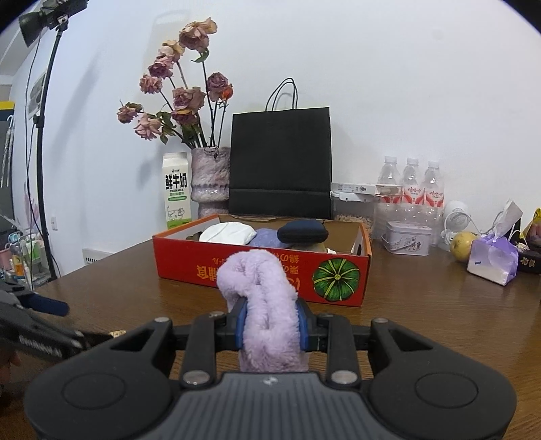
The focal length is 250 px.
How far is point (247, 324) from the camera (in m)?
0.112
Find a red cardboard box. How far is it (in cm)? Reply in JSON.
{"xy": [322, 277], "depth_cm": 31.0}
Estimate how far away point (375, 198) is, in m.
0.533
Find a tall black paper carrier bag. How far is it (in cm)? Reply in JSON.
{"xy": [280, 152], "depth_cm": 57.3}
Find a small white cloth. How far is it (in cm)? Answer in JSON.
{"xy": [230, 233], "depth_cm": 44.7}
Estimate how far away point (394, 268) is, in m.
0.440
